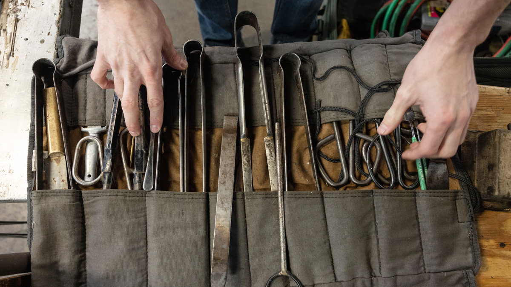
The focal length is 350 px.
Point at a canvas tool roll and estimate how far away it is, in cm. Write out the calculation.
Position in the image: (313, 218)
Endpoints: (31, 187), (469, 193)
Span in pixels = √((469 − 31)² + (193 − 187)²) = 438 px
True span ≈ 61.3 cm
Depth = focal length × true span / span in pixels = 350 × 61.3 / 438 = 49.0 cm
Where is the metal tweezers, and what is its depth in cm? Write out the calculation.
Position in the image: (268, 119)
Endpoints: (245, 10), (272, 190)
Span in pixels = √((272 − 245)² + (190 − 10)²) = 182 px
True span ≈ 27.0 cm
Depth = focal length × true span / span in pixels = 350 × 27.0 / 182 = 51.9 cm
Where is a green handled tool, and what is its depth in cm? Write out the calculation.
Position in the image: (418, 161)
Endpoints: (409, 108), (425, 188)
Span in pixels = √((425 − 409)² + (188 − 108)²) = 82 px
True span ≈ 12.1 cm
Depth = focal length × true span / span in pixels = 350 × 12.1 / 82 = 51.6 cm
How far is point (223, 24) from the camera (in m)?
0.745
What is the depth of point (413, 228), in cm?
48.5
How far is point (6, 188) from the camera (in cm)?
54.7
